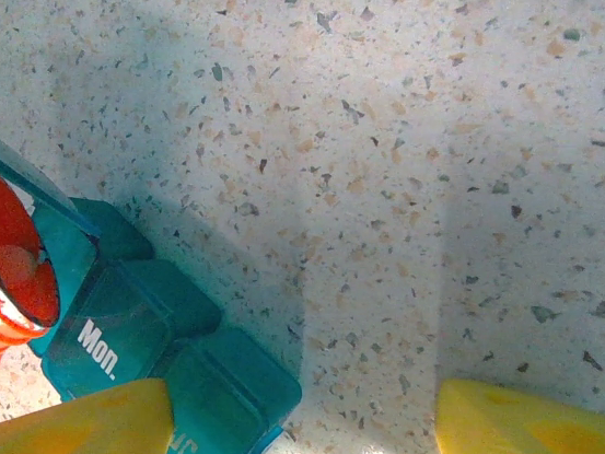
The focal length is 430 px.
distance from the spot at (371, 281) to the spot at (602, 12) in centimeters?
6.9 centimeters.
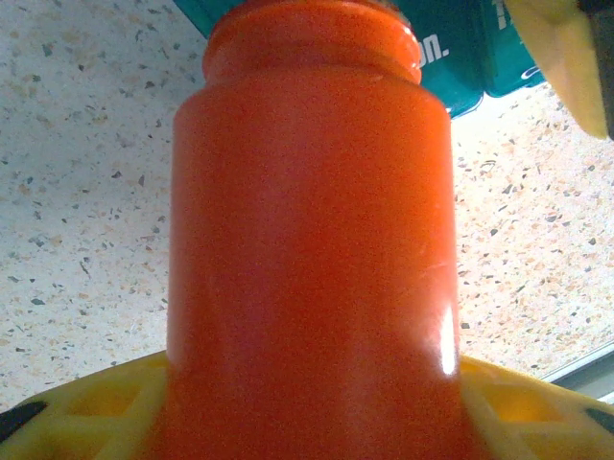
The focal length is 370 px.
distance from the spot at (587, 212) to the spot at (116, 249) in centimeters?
17.8 centimeters.
